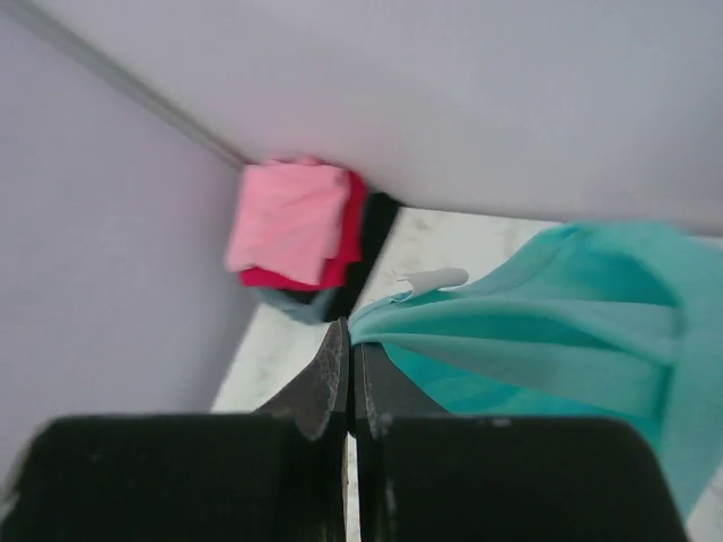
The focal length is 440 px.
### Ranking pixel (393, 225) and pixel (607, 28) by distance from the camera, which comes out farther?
pixel (393, 225)

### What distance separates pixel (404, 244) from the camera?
0.713 m

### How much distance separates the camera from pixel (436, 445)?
0.032 m

